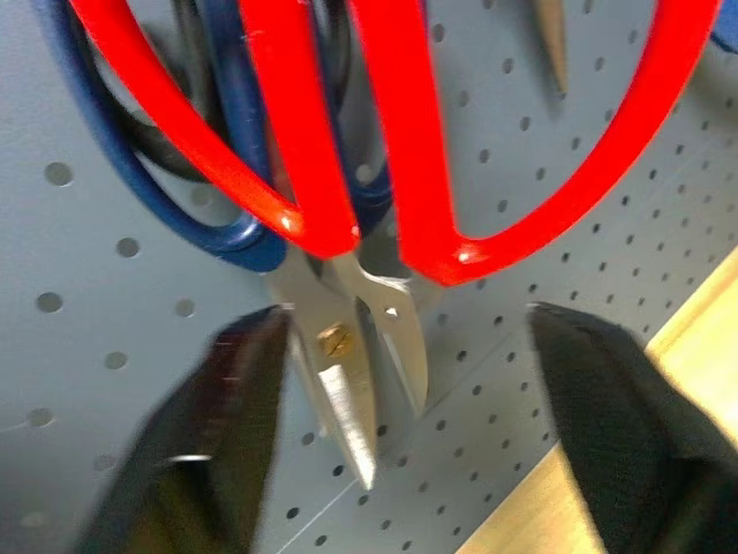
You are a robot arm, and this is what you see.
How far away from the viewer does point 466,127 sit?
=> Maybe 17.2 centimeters.
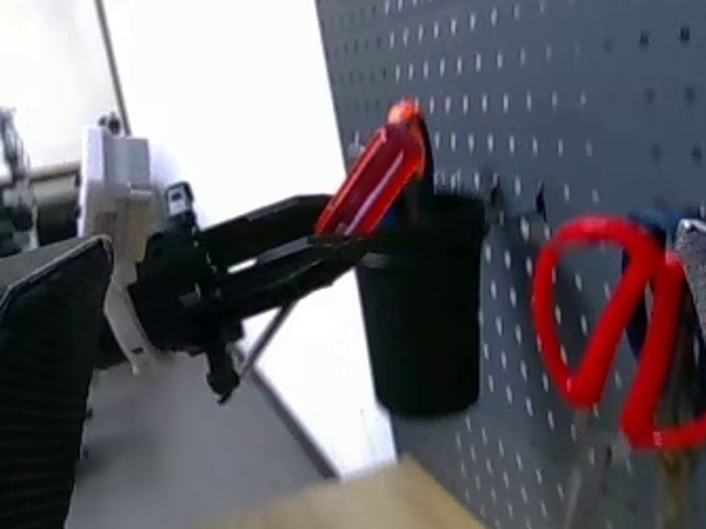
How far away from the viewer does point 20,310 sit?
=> Maybe 7.4 centimeters.
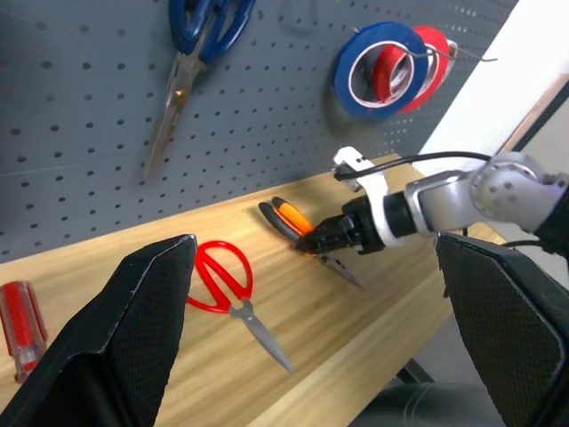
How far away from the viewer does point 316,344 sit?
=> Maybe 36.4 centimeters.
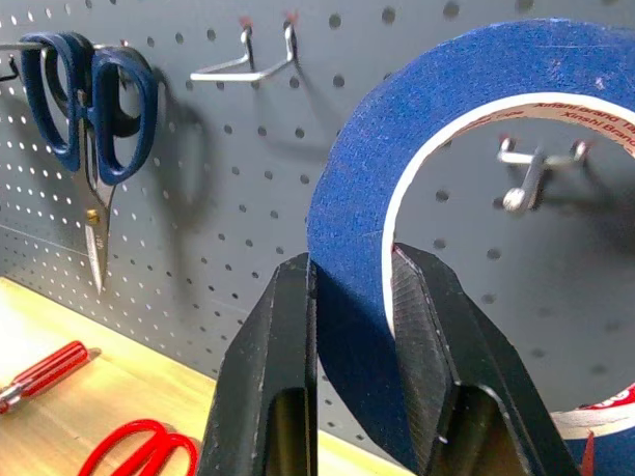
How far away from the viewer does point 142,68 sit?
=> Maybe 22.5 centimeters.
